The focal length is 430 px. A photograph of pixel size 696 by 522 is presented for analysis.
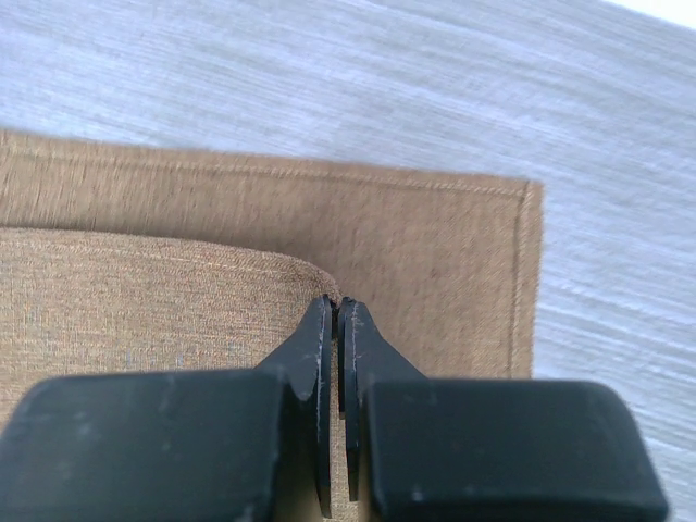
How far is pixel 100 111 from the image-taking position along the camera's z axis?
0.20m

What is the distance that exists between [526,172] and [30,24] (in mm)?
245

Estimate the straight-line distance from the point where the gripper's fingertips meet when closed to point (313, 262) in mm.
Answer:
51

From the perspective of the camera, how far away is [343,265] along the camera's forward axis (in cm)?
19.6

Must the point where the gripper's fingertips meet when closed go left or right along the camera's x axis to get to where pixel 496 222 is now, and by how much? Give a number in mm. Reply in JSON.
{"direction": "right", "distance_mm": 72}

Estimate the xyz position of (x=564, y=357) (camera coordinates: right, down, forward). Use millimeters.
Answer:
(101, 45, 198)

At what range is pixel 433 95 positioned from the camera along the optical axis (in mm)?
204

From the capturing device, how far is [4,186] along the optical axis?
19.3 centimetres

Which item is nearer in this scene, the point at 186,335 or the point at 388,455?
the point at 388,455

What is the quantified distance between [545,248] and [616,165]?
54mm

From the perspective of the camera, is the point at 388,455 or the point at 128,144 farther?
the point at 128,144

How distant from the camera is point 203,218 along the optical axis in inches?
7.70

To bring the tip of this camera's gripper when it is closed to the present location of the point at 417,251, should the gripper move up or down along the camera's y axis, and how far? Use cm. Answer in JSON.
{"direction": "up", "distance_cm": 2.2}

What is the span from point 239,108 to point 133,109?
5.0 cm

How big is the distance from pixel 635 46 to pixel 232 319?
23.4 centimetres

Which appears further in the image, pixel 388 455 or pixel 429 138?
pixel 429 138

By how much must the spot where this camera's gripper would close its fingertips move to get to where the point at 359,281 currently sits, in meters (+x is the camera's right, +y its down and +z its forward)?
(0.007, -0.009, 0.047)

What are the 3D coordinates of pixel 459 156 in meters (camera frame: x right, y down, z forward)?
(0.052, -0.050, 0.202)

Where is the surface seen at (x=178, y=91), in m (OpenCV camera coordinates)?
(-0.081, -0.080, 0.200)

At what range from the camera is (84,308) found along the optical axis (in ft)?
0.60

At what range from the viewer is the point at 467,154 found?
202 millimetres

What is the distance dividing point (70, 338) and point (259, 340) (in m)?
0.08

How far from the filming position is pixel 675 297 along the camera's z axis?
20.2 cm

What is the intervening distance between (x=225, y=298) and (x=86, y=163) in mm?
92

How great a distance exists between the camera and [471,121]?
204 millimetres
